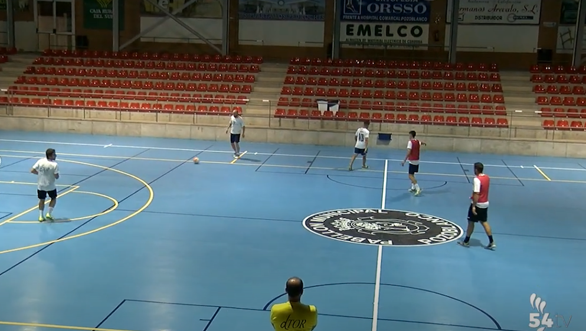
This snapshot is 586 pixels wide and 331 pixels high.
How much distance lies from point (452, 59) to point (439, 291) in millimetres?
24975

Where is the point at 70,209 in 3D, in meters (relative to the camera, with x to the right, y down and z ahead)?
(-5.10, 1.01, 13.94)

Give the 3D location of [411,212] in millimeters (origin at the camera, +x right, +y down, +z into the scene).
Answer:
(2843, 1124, 14564)

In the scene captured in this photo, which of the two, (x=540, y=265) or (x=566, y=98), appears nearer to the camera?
(x=540, y=265)

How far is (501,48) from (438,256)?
982 inches

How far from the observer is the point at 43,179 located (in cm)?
1258

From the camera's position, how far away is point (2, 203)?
557 inches

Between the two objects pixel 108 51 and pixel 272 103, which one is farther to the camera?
pixel 108 51

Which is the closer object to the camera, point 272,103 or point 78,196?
point 78,196

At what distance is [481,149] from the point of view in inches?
1015

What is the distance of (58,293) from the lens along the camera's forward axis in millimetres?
8850

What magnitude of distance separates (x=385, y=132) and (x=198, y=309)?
763 inches

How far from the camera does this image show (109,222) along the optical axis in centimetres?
1287

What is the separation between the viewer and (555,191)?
58.1 feet

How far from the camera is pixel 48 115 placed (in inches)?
1129

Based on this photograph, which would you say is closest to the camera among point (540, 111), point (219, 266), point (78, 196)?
point (219, 266)

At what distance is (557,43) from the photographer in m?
32.9

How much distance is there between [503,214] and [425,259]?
4621 millimetres

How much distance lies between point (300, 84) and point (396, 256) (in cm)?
2056

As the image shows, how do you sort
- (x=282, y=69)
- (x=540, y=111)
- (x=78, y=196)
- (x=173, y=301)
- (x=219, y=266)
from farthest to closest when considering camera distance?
(x=282, y=69) > (x=540, y=111) > (x=78, y=196) > (x=219, y=266) > (x=173, y=301)

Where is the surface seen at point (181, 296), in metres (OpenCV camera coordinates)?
(-1.63, 1.92, 8.91)

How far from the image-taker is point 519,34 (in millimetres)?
32943

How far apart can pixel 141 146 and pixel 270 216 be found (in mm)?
12118
